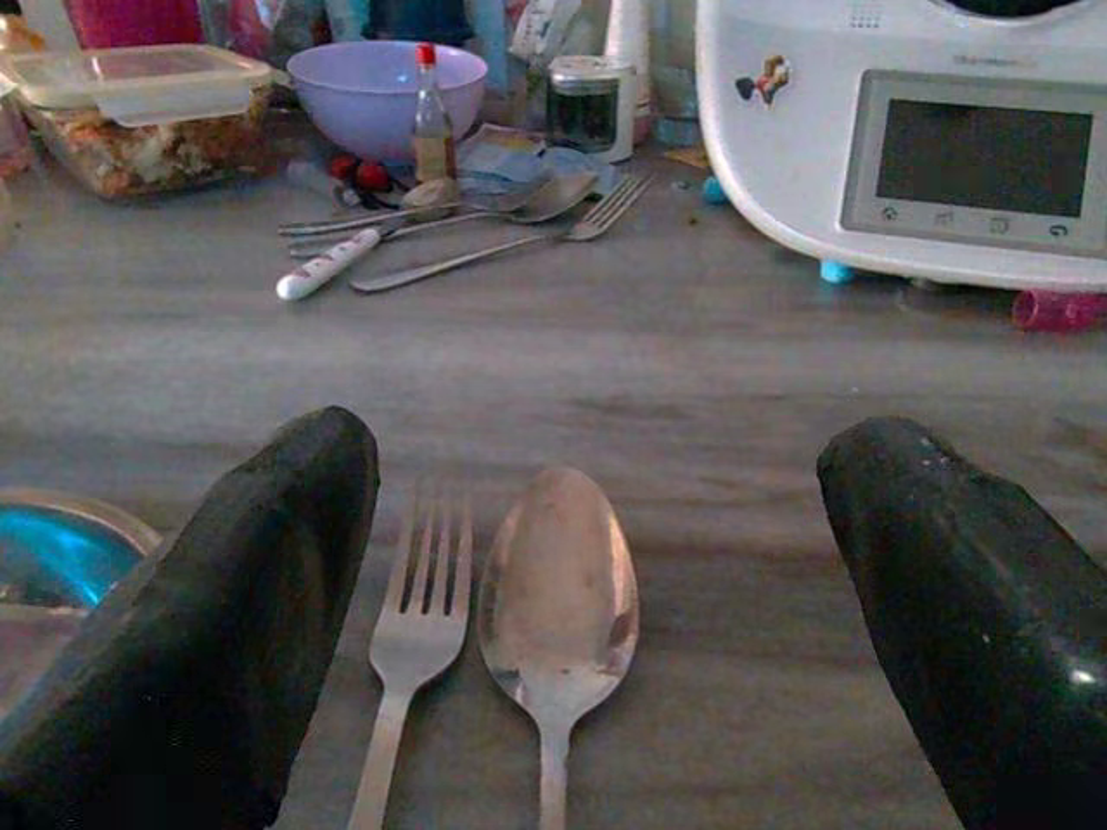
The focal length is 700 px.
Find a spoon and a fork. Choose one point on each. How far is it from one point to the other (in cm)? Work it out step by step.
Spoon: at (559, 597), depth ≈ 17.8 cm
Fork: at (407, 638), depth ≈ 16.8 cm
Offset across the image ≈ 3.7 cm
Depth offset = 17.8 - 16.8 = 1.0 cm
Straight-line distance = √(offset across the image² + depth offset²) = √(3.7² + 1.0²) = 3.8 cm
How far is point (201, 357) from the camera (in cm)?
28.2
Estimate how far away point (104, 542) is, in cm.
16.4
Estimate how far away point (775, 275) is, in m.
0.359
